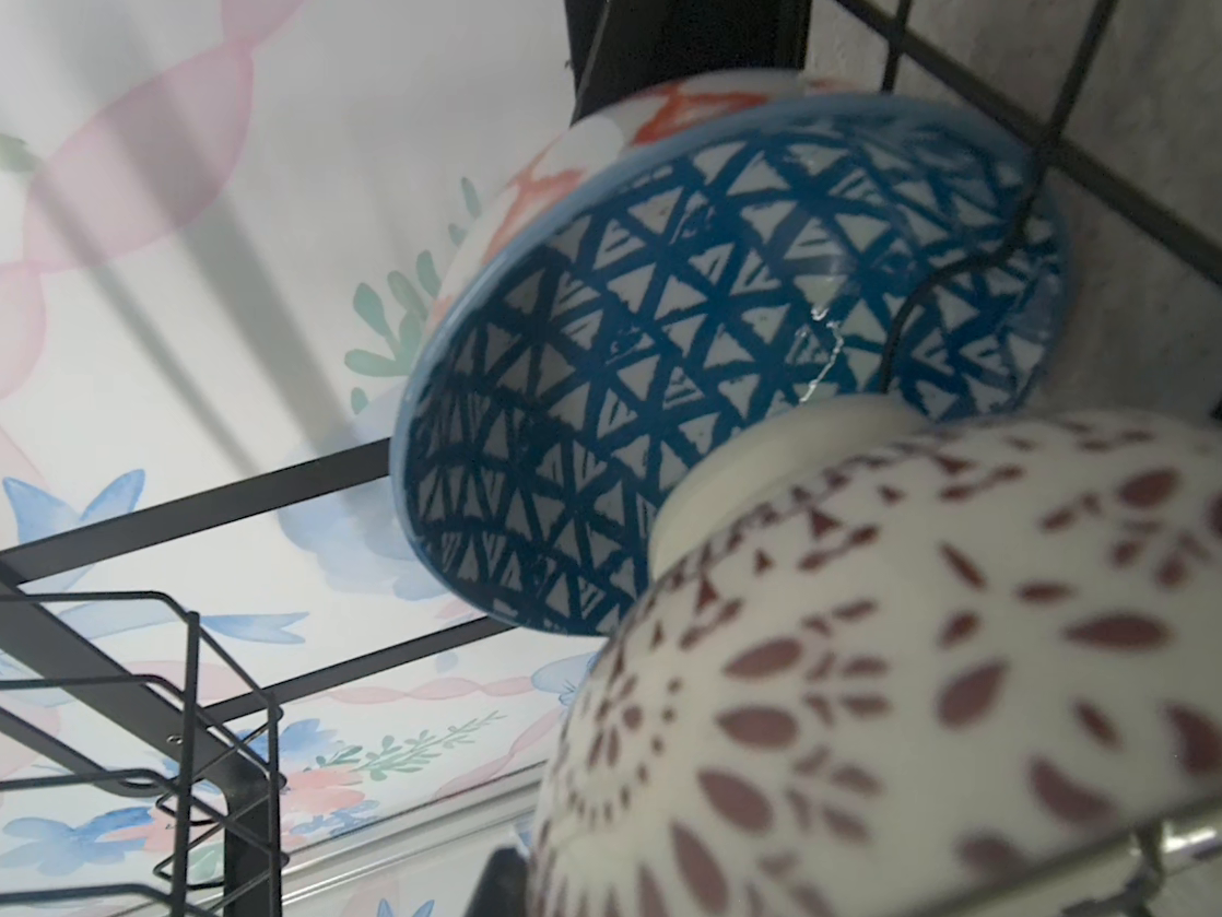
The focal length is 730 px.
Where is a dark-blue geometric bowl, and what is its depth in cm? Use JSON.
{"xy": [664, 385], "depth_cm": 17.7}
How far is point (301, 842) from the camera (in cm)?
64.4
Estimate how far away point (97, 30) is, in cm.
18.8
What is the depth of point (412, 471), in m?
0.117
